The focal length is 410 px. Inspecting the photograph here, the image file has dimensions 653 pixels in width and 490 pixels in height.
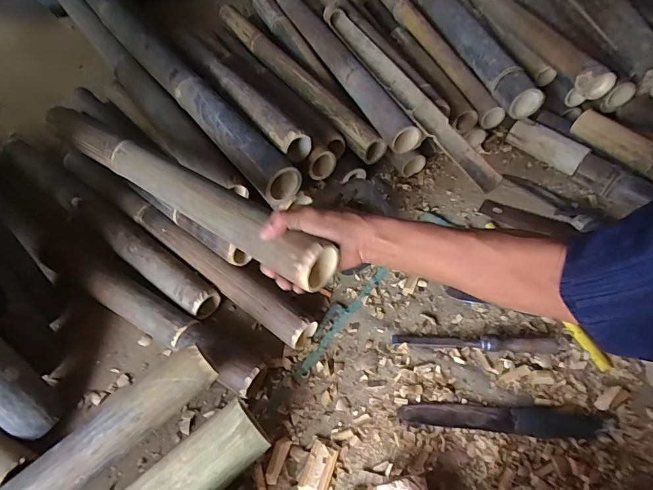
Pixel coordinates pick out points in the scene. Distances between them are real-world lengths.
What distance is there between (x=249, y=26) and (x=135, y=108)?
0.368m

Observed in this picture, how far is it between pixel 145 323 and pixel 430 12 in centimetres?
94.9

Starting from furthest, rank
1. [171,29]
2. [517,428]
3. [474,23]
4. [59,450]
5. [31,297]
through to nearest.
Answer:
[171,29]
[474,23]
[31,297]
[517,428]
[59,450]

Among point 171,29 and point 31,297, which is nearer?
point 31,297

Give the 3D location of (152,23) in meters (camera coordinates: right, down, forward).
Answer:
(-0.435, -0.553, 1.035)

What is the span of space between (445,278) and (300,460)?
32.1 cm

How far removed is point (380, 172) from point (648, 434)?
2.006 feet

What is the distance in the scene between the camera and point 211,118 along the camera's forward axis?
28.58 inches

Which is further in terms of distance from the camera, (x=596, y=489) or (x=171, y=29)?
(x=171, y=29)

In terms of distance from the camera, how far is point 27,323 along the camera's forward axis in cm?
61.2

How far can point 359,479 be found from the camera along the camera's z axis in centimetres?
54.3

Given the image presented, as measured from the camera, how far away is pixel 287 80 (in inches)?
36.86

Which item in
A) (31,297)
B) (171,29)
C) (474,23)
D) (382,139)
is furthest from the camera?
(171,29)

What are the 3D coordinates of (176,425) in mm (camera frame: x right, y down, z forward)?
(-220, 263, 606)

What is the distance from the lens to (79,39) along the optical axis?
1179 mm

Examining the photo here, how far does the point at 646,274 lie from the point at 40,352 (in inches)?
29.28

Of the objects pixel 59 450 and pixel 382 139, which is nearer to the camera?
pixel 59 450

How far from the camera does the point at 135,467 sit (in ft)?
1.901

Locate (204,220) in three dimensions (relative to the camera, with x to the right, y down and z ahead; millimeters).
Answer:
(-158, -31, 535)

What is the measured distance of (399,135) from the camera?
712 mm

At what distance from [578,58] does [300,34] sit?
61.1 cm

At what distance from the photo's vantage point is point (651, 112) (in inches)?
29.82

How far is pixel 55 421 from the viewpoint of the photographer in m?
0.591
